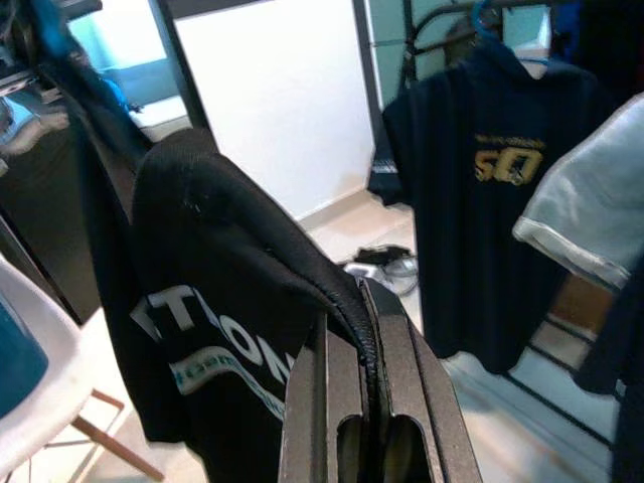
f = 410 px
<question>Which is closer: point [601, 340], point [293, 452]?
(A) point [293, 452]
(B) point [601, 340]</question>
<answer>(A) point [293, 452]</answer>
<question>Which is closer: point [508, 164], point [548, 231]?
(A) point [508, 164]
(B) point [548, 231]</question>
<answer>(B) point [548, 231]</answer>
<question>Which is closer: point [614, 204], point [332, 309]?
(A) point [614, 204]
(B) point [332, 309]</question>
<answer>(B) point [332, 309]</answer>
